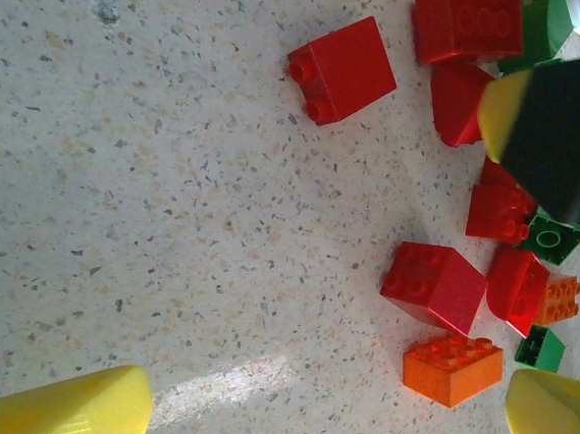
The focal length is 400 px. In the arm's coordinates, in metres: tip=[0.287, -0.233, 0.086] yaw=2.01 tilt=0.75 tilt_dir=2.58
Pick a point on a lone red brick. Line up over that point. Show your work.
Lone red brick: pixel (343, 71)
Going straight down, the gripper lands at: (209, 317)
Offset right in the picture ≈ 0.050 m
Offset up in the picture ≈ 0.096 m
Picture right, in the arm's axes = (cos(yaw), sin(yaw)) = (cos(2.01), sin(2.01)) = (-0.425, 0.905)
Picture up, in the arm's axes = (-sin(yaw), cos(yaw)) = (-0.905, -0.425)
Move = offset right × picture right + offset up × picture up = 0.050 × (-0.425, 0.905) + 0.096 × (-0.905, -0.425) = (-0.108, 0.004) m
New position = tip + move = (0.287, -0.233) + (-0.108, 0.004) = (0.179, -0.229) m
Distance to move = √((-0.108)² + 0.004²) = 0.108 m
Lined up before moving (within 0.02 m)? 0.108 ≥ 0.02, so no
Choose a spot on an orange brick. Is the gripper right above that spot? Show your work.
Orange brick: pixel (452, 371)
Going straight down, the gripper lands at: (209, 317)
Offset right in the picture ≈ 0.111 m
Offset up in the picture ≈ -0.040 m
Picture right, in the arm's axes = (cos(yaw), sin(yaw)) = (cos(2.01), sin(2.01)) = (-0.425, 0.905)
Picture up, in the arm's axes = (-sin(yaw), cos(yaw)) = (-0.905, -0.425)
Move = offset right × picture right + offset up × picture up = 0.111 × (-0.425, 0.905) + (-0.040) × (-0.905, -0.425) = (-0.011, 0.117) m
New position = tip + move = (0.287, -0.233) + (-0.011, 0.117) = (0.276, -0.116) m
Distance to move = √((-0.011)² + 0.117²) = 0.118 m
Lined up (within 0.02 m)? 0.118 ≥ 0.02, so no
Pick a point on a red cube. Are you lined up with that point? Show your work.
Red cube: pixel (432, 287)
Going straight down, the gripper lands at: (209, 317)
Offset right in the picture ≈ 0.093 m
Offset up in the picture ≈ 0.005 m
Picture right, in the arm's axes = (cos(yaw), sin(yaw)) = (cos(2.01), sin(2.01)) = (-0.425, 0.905)
Picture up, in the arm's axes = (-sin(yaw), cos(yaw)) = (-0.905, -0.425)
Move = offset right × picture right + offset up × picture up = 0.093 × (-0.425, 0.905) + 0.005 × (-0.905, -0.425) = (-0.044, 0.082) m
New position = tip + move = (0.287, -0.233) + (-0.044, 0.082) = (0.243, -0.151) m
Distance to move = √((-0.044)² + 0.082²) = 0.093 m
Lined up (within 0.02 m)? 0.093 ≥ 0.02, so no
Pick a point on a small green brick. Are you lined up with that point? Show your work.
Small green brick: pixel (539, 347)
Going straight down, the gripper lands at: (209, 317)
Offset right in the picture ≈ 0.242 m
Offset up in the picture ≈ -0.063 m
Picture right, in the arm's axes = (cos(yaw), sin(yaw)) = (cos(2.01), sin(2.01)) = (-0.425, 0.905)
Picture up, in the arm's axes = (-sin(yaw), cos(yaw)) = (-0.905, -0.425)
Move = offset right × picture right + offset up × picture up = 0.242 × (-0.425, 0.905) + (-0.063) × (-0.905, -0.425) = (-0.046, 0.246) m
New position = tip + move = (0.287, -0.233) + (-0.046, 0.246) = (0.241, 0.013) m
Distance to move = √((-0.046)² + 0.246²) = 0.250 m
Lined up (within 0.02 m)? 0.250 ≥ 0.02, so no
